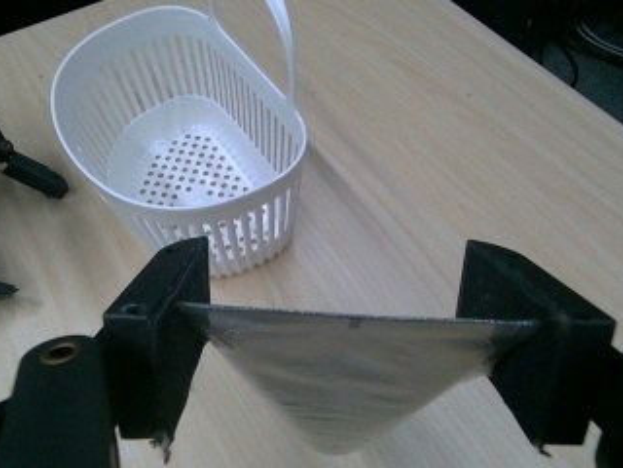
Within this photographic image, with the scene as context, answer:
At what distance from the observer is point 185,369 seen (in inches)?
3.20

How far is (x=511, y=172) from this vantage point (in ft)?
1.15

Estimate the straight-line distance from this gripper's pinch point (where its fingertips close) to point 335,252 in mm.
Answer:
193

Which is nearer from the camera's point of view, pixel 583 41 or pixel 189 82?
pixel 189 82

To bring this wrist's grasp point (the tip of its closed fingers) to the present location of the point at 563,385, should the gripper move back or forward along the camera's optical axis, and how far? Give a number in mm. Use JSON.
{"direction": "back", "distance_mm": 44}

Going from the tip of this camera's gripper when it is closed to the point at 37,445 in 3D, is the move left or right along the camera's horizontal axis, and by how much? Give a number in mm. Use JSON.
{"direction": "left", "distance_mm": 35}

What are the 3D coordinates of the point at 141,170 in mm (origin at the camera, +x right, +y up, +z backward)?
(-132, 49, -323)

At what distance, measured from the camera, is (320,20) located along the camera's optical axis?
0.43 metres

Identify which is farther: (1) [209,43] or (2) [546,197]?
(2) [546,197]

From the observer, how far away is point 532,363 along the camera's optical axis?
0.07 meters

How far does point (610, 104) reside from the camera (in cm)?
141.3

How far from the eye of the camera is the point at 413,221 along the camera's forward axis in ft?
1.05

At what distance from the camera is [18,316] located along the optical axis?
26.8 cm

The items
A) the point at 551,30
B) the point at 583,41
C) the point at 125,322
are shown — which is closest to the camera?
the point at 125,322

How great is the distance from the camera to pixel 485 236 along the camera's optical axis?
31.9 centimetres

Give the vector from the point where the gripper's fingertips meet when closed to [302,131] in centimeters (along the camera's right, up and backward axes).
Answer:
(-0.9, 6.0, -10.9)

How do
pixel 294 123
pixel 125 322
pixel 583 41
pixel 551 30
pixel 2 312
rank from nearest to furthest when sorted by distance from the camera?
1. pixel 125 322
2. pixel 294 123
3. pixel 2 312
4. pixel 551 30
5. pixel 583 41

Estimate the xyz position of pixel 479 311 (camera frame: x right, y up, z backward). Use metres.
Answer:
(0.037, -0.017, -0.095)

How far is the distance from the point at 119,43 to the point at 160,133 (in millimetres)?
79

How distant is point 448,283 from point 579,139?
19.3 cm

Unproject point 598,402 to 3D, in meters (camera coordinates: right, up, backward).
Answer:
(0.046, -0.027, -0.070)

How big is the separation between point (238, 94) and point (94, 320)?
17.8 centimetres

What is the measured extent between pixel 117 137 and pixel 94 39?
7.0cm

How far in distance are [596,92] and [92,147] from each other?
1.65 meters

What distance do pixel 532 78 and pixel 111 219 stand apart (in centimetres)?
39.3

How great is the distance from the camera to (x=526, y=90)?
0.40 meters

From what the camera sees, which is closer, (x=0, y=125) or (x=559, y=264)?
(x=559, y=264)
